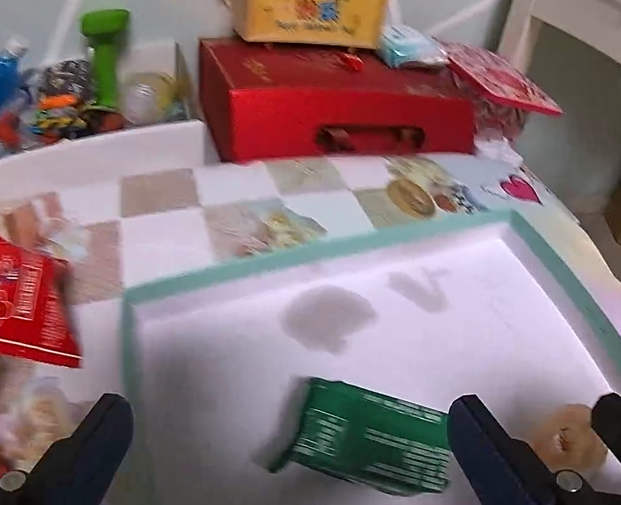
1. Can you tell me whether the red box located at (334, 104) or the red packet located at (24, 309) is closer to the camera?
The red packet.
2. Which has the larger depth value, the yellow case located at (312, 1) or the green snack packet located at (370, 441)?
The yellow case.
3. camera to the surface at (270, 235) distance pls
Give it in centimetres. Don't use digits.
Twenty-eight centimetres.
